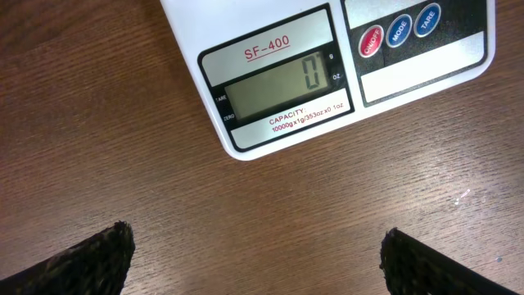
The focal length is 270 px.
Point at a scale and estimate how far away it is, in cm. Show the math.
Pixel: (304, 65)
Edges: (194, 80), (466, 80)
Size in the image = 466 - 194 = 272 px
Physical size ≈ 14.5 cm
Distance from the camera = focal length * physical size / size in the image = 270 * 14.5 / 272 = 14.4 cm
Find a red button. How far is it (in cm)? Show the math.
Pixel: (372, 38)
Edges: (362, 36), (380, 45)
Size in the image = sqrt((380 - 362)^2 + (45 - 36)^2) = 20 px
Physical size ≈ 1.0 cm
Distance from the camera = focal length * physical size / size in the image = 270 * 1.0 / 20 = 13.5 cm
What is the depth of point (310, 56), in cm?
13.4
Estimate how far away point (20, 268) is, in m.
0.181
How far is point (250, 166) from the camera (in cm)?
16.8
